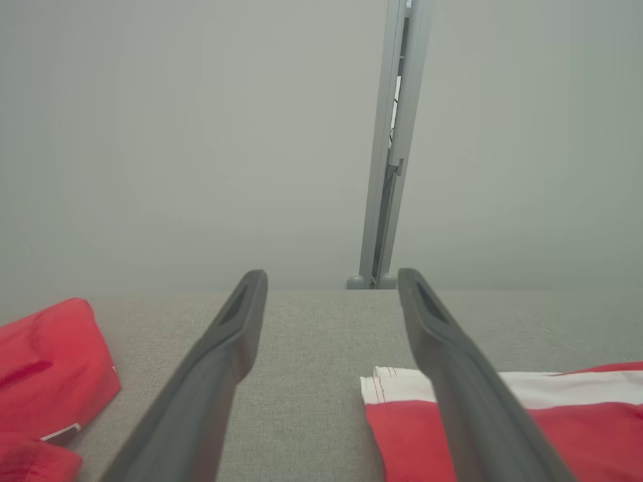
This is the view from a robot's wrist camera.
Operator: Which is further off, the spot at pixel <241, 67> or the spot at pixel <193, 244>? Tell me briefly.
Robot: Probably the spot at pixel <193, 244>.
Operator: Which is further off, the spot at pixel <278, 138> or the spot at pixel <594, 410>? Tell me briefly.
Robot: Probably the spot at pixel <278, 138>.
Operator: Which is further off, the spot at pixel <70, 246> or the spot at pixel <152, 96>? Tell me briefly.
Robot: Probably the spot at pixel <70, 246>.
